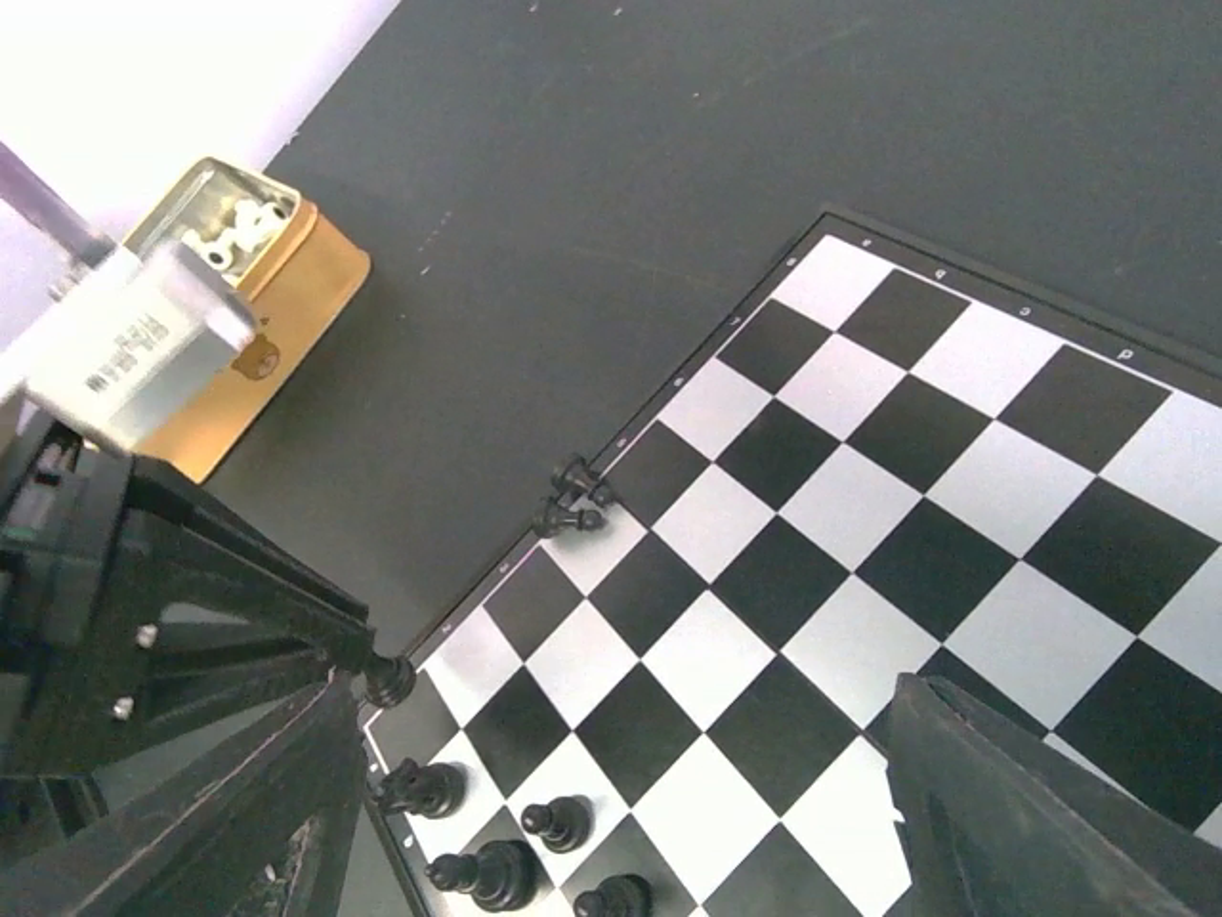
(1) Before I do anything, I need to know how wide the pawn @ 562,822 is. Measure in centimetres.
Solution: 1.4 centimetres
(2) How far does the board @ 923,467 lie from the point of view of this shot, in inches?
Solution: 8.9 inches
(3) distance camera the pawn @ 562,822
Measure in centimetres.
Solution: 21.8 centimetres
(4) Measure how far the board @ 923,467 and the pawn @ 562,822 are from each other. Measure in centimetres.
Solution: 15.1 centimetres
